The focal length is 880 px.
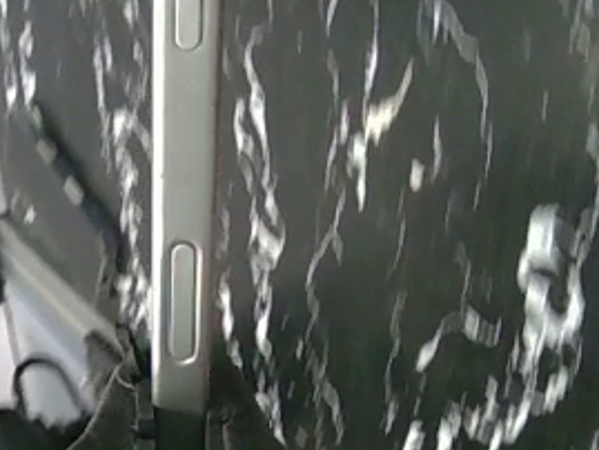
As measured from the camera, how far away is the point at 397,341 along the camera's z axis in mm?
364

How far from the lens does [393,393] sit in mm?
377

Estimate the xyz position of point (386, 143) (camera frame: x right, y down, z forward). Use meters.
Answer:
(0.032, -0.030, 0.335)

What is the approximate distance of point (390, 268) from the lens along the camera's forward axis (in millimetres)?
354

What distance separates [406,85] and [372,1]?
3.2 centimetres

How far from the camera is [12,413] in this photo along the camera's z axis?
56.3cm

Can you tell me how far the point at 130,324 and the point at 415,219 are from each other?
310 millimetres

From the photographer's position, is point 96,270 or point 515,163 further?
point 96,270

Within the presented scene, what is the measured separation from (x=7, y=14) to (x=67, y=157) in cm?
11.1

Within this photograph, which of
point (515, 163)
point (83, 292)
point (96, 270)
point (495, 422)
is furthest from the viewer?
point (83, 292)

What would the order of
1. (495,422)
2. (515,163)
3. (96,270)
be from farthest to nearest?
(96,270), (495,422), (515,163)

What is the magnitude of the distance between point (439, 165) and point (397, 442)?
0.134m

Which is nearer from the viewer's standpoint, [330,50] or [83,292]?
[330,50]

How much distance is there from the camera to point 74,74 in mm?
543

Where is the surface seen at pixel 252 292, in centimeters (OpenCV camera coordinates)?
(-2.4, 3.5, 44.6)

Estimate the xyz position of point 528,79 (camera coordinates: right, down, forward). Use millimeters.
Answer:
(68, -44, 276)

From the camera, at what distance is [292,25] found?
0.357 metres

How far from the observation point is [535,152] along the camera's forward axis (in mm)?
282

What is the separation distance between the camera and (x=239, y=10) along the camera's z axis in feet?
1.258

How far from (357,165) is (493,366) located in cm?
9.3

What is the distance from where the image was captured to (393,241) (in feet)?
1.144

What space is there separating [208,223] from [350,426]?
0.319 meters
